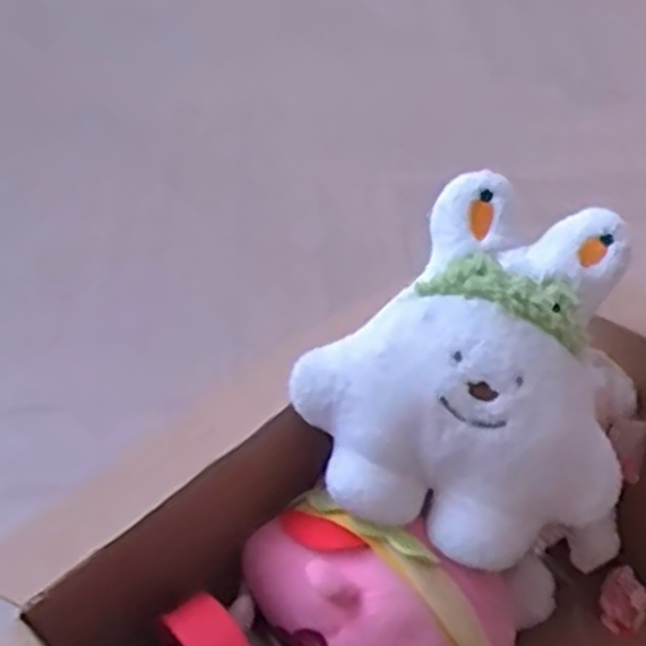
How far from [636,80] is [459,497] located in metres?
1.105

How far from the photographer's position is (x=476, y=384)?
0.534 metres

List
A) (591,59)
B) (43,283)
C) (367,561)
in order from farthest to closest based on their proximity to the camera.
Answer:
(591,59)
(43,283)
(367,561)

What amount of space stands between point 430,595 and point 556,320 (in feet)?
0.622

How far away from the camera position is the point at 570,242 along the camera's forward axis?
56.6cm

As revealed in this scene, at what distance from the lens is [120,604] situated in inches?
21.33

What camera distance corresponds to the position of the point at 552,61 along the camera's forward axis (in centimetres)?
143.2

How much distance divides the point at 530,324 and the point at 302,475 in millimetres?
193

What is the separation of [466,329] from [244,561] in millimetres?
215

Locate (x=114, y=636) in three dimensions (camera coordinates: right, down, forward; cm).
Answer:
(-12.3, 18.7, 54.7)

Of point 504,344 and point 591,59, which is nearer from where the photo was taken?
point 504,344

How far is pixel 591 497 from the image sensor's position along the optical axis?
555 millimetres

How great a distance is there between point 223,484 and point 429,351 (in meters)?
0.154

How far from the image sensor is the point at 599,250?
22.05 inches

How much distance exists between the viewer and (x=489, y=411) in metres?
0.534

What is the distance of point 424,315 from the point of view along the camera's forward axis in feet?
1.806

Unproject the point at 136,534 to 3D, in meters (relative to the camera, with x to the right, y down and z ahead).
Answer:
(-0.108, 0.123, 0.531)

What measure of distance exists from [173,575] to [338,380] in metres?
0.160

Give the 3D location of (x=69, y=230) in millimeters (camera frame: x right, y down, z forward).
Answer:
(-311, -115, 1112)

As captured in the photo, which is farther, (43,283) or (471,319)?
(43,283)

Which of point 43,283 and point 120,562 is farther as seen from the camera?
point 43,283

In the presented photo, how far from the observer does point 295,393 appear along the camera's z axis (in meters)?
0.576

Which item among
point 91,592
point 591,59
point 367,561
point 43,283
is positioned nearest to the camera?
point 91,592
